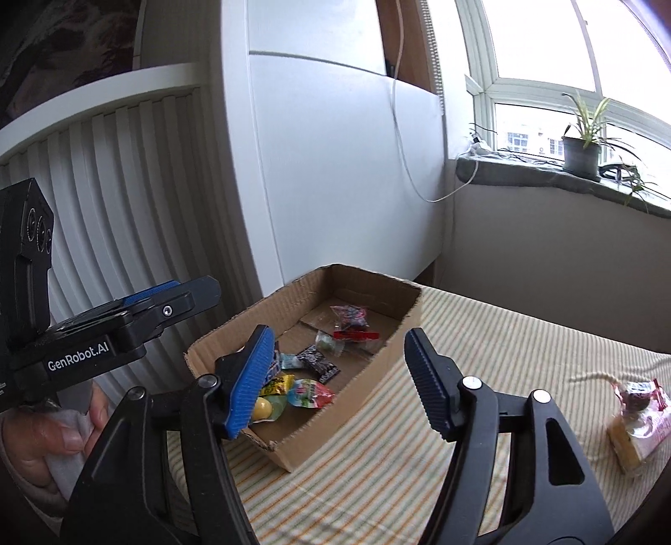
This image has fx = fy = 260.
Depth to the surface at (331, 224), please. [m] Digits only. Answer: 0.411
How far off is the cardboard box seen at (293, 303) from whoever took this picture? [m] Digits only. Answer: 0.367
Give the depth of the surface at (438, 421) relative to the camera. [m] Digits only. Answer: 0.066
